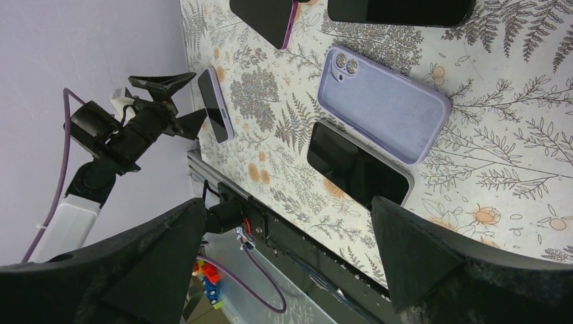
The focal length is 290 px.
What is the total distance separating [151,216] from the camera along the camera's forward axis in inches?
33.69

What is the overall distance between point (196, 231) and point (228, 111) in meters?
0.476

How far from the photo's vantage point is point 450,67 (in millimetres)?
247

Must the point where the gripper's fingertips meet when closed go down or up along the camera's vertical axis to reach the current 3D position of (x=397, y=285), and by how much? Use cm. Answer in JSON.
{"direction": "down", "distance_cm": 2.8}

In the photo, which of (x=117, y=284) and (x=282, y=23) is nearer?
(x=117, y=284)

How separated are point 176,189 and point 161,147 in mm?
143

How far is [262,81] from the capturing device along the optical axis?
46.4 centimetres

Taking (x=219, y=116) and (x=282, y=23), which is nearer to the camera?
(x=282, y=23)

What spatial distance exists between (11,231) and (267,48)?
711mm

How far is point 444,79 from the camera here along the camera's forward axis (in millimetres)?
253

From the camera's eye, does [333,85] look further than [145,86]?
No

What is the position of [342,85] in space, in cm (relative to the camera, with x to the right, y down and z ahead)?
(6.2, -9.3, 33.8)

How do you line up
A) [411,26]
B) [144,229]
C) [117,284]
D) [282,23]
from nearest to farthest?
[117,284] < [144,229] < [411,26] < [282,23]

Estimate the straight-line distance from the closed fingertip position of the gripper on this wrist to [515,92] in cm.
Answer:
19.7

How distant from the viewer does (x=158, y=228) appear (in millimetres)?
98

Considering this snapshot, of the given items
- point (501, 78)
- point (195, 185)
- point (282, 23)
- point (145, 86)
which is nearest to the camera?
point (501, 78)

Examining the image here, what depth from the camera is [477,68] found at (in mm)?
231

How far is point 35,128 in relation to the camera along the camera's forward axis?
0.621 meters

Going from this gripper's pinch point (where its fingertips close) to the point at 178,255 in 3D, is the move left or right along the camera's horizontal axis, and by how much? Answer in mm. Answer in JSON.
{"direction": "left", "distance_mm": 42}

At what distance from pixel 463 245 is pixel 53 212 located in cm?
61.7

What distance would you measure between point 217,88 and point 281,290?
436mm

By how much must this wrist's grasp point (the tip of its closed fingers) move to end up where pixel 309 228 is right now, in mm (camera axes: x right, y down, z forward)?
(34, 84, 323)

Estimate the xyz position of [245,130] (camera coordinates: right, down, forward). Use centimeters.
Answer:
(-8.2, -6.5, 54.8)

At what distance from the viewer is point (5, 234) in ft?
2.126

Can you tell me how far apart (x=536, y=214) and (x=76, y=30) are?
81.8cm

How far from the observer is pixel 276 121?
0.465 metres

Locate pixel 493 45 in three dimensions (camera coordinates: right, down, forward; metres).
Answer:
(0.155, -0.091, 0.219)
